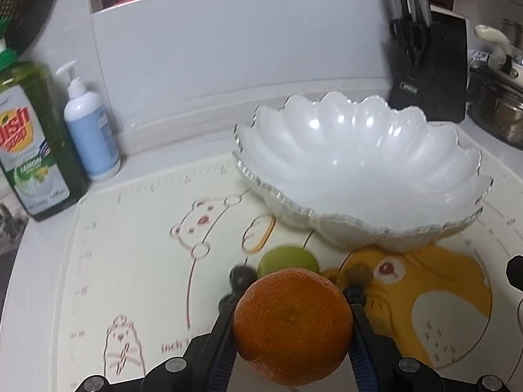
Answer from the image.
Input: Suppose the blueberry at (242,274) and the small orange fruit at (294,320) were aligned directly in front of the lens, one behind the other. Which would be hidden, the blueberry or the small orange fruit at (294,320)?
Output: The blueberry
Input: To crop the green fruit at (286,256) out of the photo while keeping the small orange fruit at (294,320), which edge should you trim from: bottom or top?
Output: Top
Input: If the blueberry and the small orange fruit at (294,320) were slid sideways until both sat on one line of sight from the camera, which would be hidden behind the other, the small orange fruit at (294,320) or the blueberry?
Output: The blueberry
